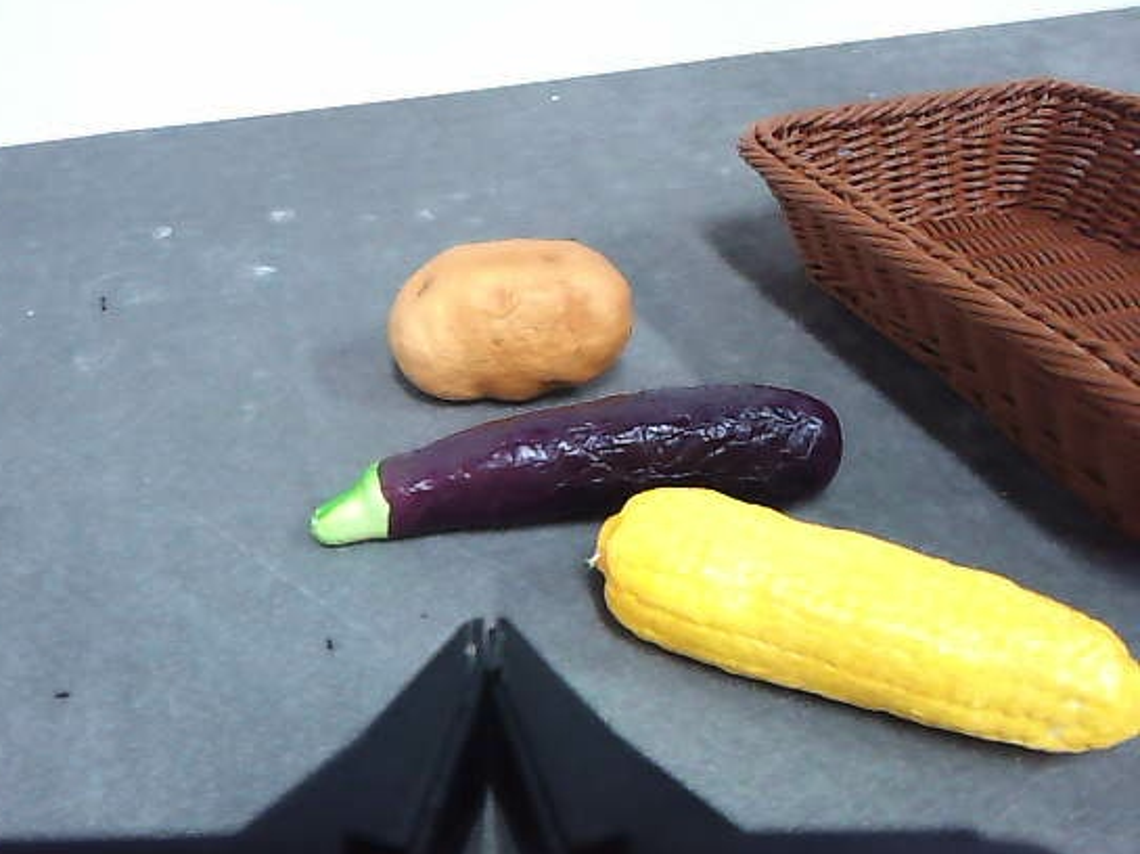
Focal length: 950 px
Find an eggplant. Give the pixel, then the depth in millimeters. -> (607, 459), 293 millimetres
Report the depth value at the corn at (858, 616). -> ~227 millimetres
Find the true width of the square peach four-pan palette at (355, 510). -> no square peach four-pan palette visible
